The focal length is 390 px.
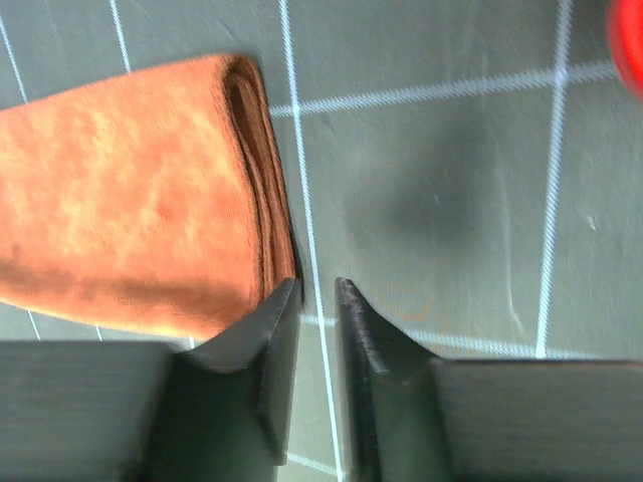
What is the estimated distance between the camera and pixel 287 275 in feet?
0.662

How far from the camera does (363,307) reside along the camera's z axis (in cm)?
11.2

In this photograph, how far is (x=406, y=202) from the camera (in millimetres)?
170

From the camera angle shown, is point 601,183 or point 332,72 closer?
point 601,183

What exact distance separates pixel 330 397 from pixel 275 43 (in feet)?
0.615

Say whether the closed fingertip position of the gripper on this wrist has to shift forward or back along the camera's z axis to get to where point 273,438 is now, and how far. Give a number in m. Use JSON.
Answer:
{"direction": "back", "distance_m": 0.061}

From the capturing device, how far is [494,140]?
0.147 meters

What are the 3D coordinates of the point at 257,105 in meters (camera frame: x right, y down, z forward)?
(-0.030, -0.062, 0.181)

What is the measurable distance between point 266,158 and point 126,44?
107 millimetres

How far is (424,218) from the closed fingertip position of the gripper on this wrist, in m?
0.057

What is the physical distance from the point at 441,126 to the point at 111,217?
20.6 centimetres

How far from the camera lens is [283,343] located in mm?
100

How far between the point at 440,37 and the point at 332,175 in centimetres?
7.0

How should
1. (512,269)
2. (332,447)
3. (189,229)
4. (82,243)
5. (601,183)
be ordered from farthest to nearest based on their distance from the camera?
(82,243) > (332,447) > (189,229) > (512,269) > (601,183)

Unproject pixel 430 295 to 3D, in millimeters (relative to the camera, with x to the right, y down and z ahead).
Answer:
(49, 25, 178)

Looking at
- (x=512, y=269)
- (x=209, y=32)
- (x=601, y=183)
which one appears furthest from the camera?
(x=209, y=32)

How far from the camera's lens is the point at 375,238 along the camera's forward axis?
18.2cm

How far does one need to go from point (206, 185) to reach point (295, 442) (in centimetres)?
17.3

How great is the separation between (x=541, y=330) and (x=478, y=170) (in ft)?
0.236

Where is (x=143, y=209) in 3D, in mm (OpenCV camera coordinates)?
(-106, -18, 231)

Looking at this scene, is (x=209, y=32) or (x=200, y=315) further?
(x=200, y=315)

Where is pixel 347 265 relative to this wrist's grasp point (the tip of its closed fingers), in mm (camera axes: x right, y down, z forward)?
(15, -6, 44)

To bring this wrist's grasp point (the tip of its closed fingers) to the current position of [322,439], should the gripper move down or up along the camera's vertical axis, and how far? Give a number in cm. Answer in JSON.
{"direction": "down", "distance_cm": 10.5}

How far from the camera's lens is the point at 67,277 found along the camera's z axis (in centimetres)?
28.9

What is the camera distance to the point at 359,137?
170mm

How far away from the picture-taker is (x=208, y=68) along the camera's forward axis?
17.4 cm
